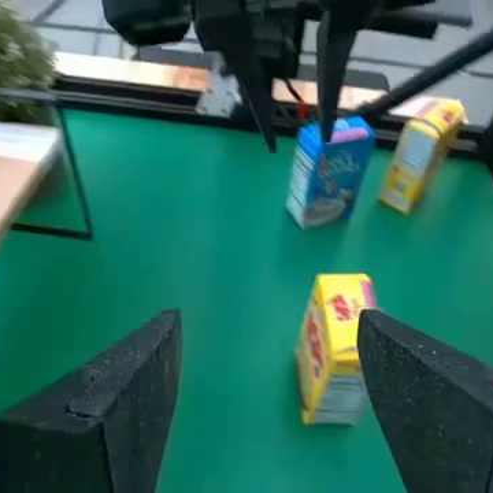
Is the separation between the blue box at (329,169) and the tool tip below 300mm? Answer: No.
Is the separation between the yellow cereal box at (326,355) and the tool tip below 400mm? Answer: Yes.
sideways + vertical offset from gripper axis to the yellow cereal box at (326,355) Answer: Right by 57mm / down by 123mm.
